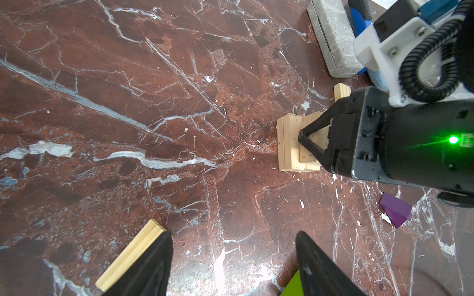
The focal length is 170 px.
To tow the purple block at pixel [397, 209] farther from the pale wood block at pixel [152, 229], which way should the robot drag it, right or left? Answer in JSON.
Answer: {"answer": "right"}
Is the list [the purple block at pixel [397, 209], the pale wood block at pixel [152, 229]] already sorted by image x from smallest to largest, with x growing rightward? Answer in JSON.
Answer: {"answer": "no"}
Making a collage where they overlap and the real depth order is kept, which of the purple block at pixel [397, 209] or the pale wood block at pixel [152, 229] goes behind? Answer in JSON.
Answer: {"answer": "the purple block"}
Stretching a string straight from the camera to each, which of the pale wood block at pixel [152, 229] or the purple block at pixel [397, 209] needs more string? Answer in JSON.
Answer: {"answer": "the purple block"}
